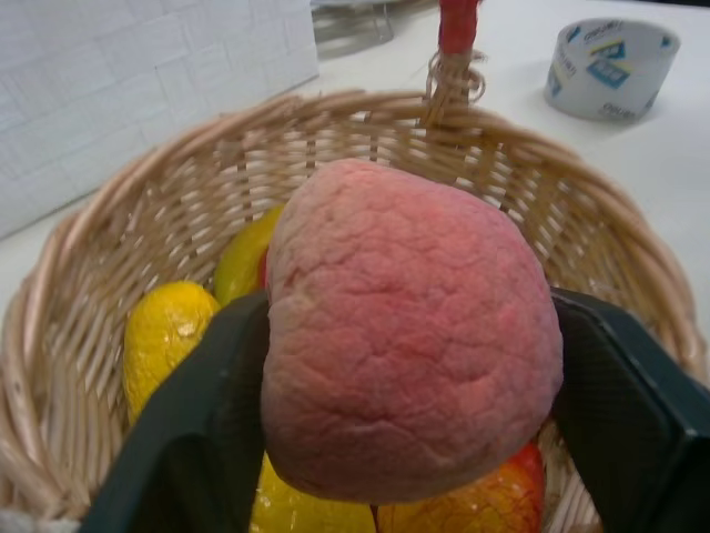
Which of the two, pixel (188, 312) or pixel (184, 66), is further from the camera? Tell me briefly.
Pixel (184, 66) is further away.

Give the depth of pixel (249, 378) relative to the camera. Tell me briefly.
About 7.2 centimeters.

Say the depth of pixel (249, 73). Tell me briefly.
Estimated at 36.9 centimeters.

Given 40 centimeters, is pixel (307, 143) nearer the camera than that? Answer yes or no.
yes

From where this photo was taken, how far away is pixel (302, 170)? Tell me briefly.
It's about 22.0 centimeters away.

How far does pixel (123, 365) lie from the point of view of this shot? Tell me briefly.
Roughly 17.0 centimeters.

